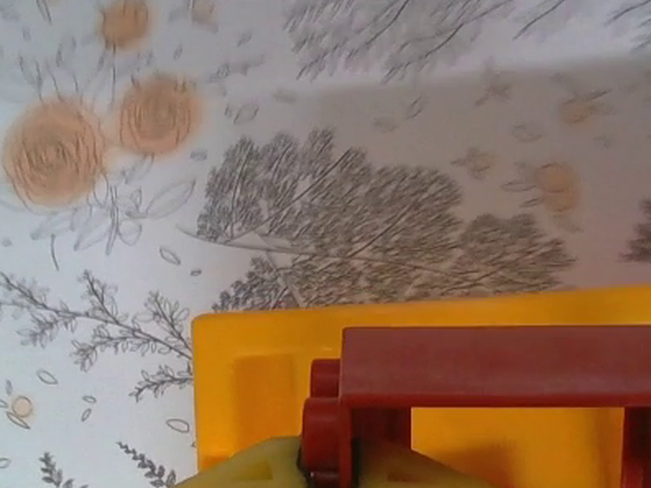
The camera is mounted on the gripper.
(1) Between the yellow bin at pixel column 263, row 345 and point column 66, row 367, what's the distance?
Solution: 4.7 inches
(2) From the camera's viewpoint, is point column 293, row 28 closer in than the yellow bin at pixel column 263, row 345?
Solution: nope
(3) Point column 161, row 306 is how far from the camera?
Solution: 9.0 inches
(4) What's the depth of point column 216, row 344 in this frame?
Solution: 5.7 inches
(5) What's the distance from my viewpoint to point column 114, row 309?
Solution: 9.0 inches
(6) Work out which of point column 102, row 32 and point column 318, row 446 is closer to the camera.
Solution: point column 318, row 446
